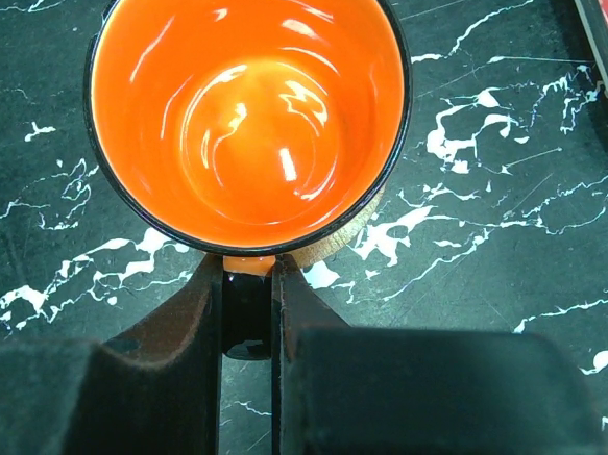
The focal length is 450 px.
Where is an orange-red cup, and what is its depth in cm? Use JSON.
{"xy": [247, 65], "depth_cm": 14.8}
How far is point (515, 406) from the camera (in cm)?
3.1
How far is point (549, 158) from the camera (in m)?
0.204
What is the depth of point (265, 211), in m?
0.147
